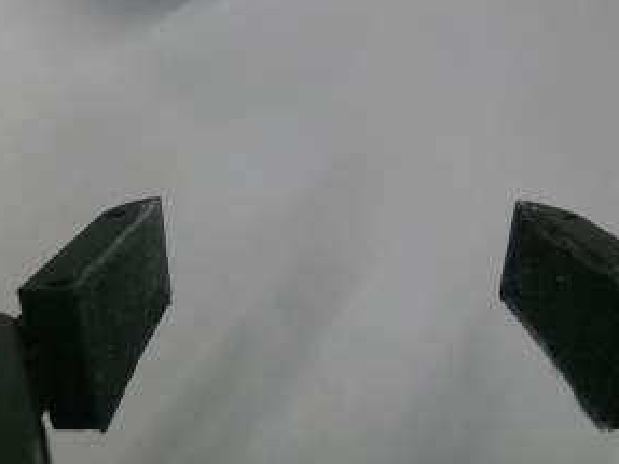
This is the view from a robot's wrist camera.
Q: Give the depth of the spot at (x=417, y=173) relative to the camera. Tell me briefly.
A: Approximately 7.8 inches.
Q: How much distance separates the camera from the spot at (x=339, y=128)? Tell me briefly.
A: 8.0 inches from the camera.
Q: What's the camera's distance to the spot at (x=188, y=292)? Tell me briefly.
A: I'd say 6.6 inches.
